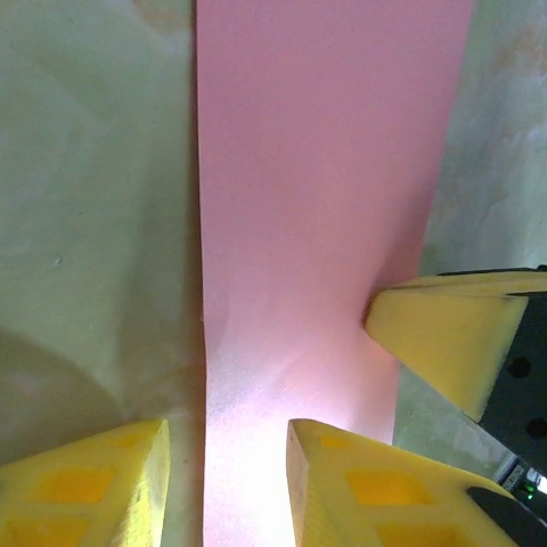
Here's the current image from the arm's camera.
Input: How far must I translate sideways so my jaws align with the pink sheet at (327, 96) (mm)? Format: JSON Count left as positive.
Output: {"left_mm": -23}
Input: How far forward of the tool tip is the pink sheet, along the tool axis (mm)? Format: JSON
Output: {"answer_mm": 44}
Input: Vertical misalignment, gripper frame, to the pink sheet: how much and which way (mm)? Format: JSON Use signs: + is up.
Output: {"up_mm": 58}
